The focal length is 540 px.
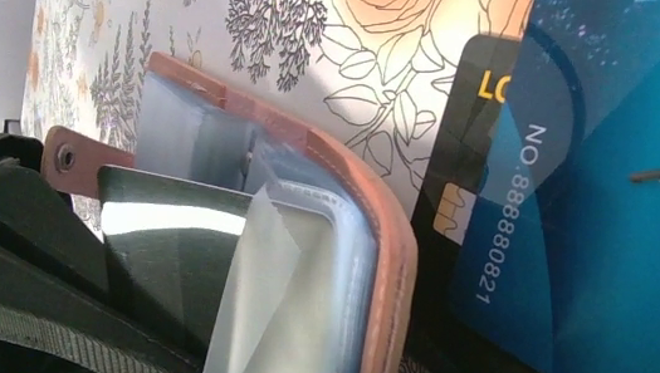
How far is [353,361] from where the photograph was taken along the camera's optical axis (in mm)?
88

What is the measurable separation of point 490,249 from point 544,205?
0.035 feet

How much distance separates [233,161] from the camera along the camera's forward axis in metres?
0.143

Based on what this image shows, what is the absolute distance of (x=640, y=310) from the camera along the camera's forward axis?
0.062 m

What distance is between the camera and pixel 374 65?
10.4 centimetres

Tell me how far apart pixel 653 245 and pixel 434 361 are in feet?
0.132

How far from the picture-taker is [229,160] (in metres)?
0.144

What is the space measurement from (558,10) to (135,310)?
10.2cm

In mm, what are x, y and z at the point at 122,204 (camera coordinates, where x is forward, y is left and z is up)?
(117, 45, -4)

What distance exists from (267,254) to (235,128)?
5.3 centimetres

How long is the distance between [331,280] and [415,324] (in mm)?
16

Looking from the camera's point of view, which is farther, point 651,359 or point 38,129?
point 38,129

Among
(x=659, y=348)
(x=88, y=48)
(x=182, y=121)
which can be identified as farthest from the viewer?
(x=88, y=48)

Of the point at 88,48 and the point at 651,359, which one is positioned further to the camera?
the point at 88,48

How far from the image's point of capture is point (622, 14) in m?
0.066

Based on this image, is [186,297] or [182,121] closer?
[186,297]

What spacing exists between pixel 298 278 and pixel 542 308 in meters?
0.042

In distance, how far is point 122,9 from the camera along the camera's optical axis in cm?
23.5

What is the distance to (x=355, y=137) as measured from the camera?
0.355 feet

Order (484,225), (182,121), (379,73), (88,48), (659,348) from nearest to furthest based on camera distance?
(659,348) → (484,225) → (379,73) → (182,121) → (88,48)

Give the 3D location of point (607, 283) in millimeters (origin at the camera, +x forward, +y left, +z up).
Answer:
(66, -34, -12)

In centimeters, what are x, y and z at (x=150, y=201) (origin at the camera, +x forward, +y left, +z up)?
(11.6, 3.9, -0.3)

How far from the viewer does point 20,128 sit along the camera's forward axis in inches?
18.62
